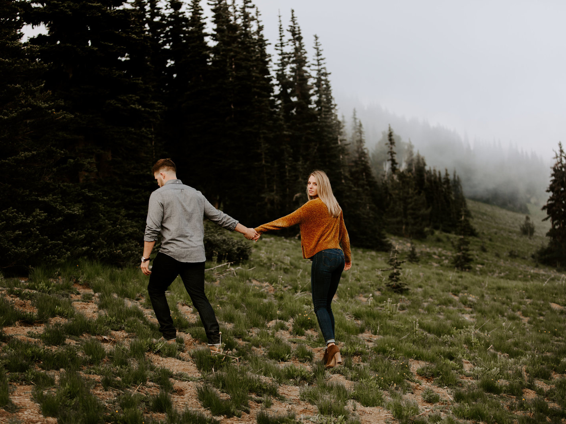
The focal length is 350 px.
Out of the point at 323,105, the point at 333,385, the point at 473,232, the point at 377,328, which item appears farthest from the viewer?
the point at 473,232

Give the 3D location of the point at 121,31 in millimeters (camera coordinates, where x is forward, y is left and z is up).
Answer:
(11925, 5527, 6203)

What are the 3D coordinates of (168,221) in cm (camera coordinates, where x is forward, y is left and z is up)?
(490, 161, -14)

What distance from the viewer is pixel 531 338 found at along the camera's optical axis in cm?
804

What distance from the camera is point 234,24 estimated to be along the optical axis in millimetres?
35002

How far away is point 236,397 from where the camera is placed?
3.95m

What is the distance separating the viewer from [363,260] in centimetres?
2349

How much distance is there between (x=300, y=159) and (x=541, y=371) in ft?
98.7

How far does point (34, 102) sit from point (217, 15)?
29063 mm

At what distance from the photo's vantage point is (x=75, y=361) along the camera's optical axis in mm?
4110

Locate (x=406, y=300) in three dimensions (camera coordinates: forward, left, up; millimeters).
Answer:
(11306, -4033, -2882)

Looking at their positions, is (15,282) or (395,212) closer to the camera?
(15,282)

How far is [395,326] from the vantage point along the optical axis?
7829 millimetres

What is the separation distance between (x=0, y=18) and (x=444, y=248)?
4776 cm

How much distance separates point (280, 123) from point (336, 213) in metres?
32.7

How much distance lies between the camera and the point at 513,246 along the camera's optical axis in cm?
6137

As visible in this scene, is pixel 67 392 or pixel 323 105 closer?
pixel 67 392

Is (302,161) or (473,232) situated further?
(473,232)

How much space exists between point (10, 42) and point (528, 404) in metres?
11.1

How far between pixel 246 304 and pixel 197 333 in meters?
2.34

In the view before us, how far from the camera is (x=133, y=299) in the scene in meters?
7.35

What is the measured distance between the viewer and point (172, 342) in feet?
17.1

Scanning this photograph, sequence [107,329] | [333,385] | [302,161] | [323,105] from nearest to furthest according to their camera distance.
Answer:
[333,385]
[107,329]
[302,161]
[323,105]
